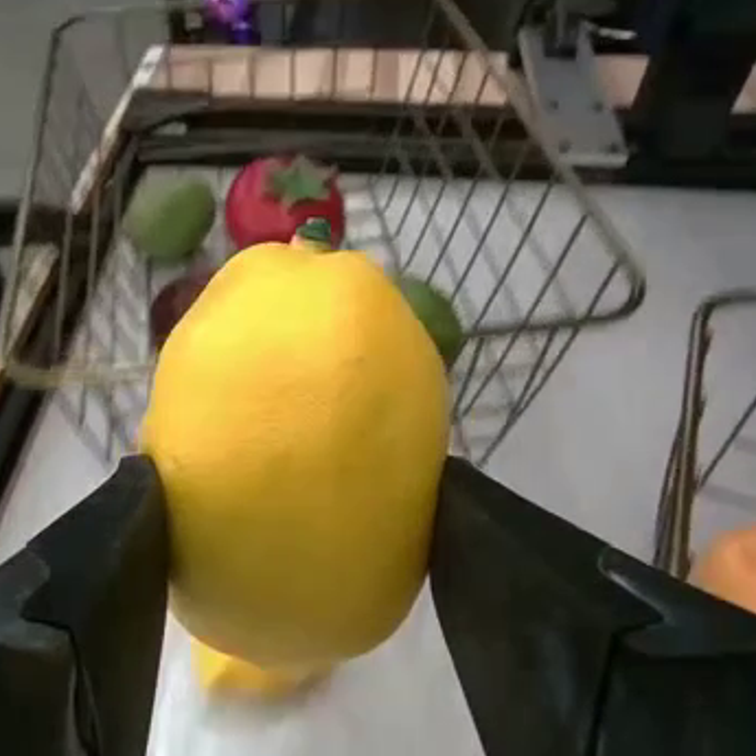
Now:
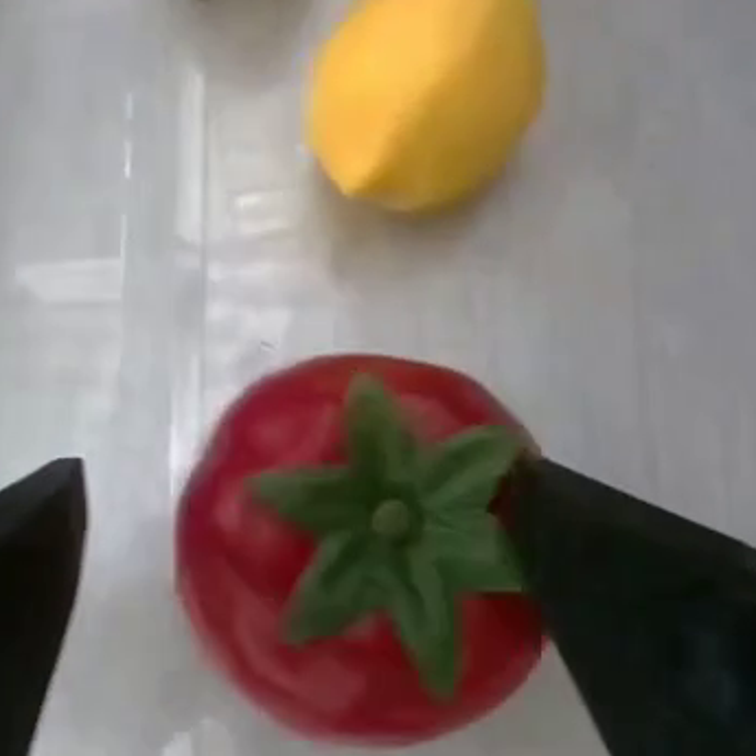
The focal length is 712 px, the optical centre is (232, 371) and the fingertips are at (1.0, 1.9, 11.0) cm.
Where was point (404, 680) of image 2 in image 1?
out of view
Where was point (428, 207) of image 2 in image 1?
[281, 685]
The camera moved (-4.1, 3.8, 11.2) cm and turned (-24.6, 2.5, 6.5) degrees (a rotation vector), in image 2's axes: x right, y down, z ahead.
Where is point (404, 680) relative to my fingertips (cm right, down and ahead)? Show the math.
Same point in image 1: out of view, so can't triangulate
Depth ≈ 9.9 cm
Right of the camera = (x - centre x) · depth / focal length = (404 - 232) · 9.9 / 712 = 2.4 cm
Down from the camera = (y - centre y) · depth / focal length = (680 - 371) · 9.9 / 712 = 4.3 cm
Offset = (right, down, depth) - fingertips = (2.4, 4.3, 9.9) - (1.0, 1.9, 11.0) = (1.4, 2.4, -1.1) cm
Between the fingers? no
